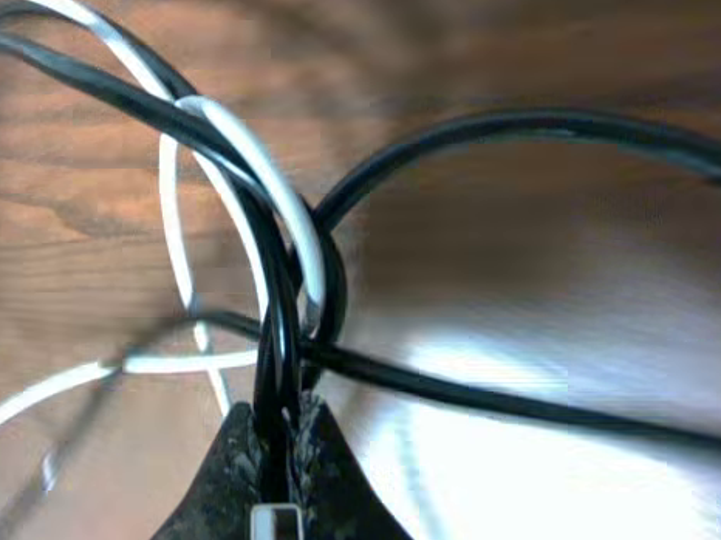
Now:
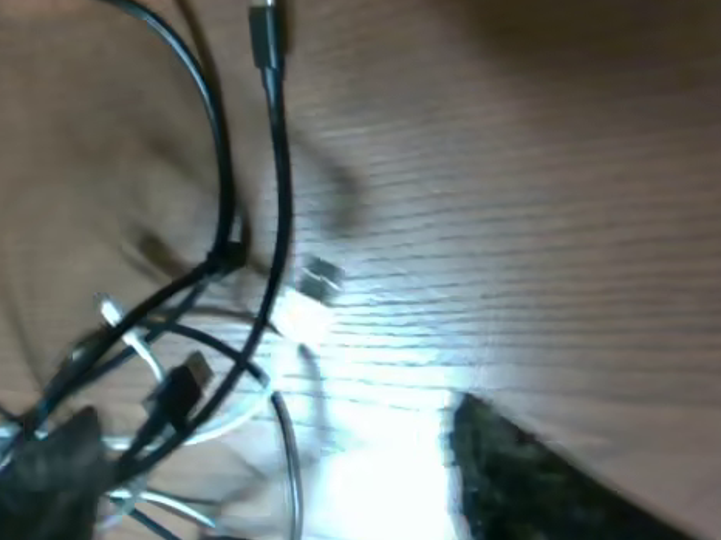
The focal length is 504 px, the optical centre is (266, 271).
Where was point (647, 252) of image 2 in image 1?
out of view
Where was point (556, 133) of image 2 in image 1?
out of view
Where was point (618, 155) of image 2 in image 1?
out of view
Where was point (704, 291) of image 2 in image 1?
out of view
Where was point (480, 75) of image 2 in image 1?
out of view
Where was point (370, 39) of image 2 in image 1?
out of view
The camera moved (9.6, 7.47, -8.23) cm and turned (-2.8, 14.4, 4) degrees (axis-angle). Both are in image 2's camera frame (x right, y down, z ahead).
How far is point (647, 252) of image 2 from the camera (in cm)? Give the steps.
Same point in image 1: out of view, so can't triangulate
Depth: about 15.8 cm
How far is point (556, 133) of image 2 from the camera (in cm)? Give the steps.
Same point in image 1: out of view, so can't triangulate
Depth: about 15.4 cm
